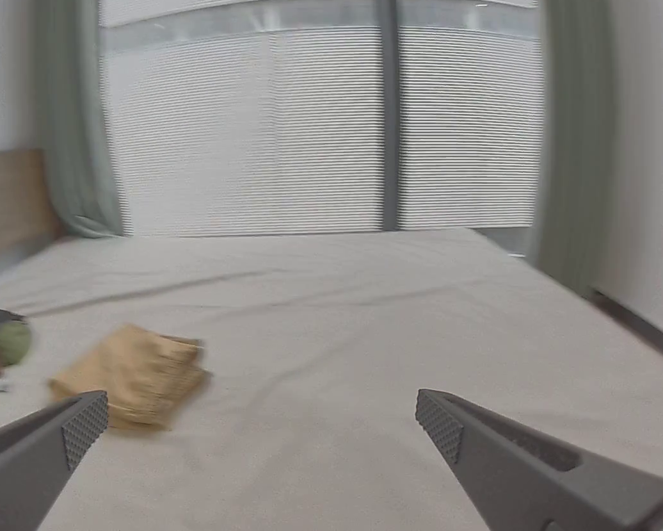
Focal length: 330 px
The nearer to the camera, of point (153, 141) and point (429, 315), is point (429, 315).
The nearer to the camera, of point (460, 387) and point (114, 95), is point (460, 387).
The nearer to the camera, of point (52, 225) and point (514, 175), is point (52, 225).
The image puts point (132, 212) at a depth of 144 cm.
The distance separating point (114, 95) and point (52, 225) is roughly 71 cm.
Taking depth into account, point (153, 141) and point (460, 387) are 154 cm apart.
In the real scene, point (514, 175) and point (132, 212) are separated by 193 cm, point to point.
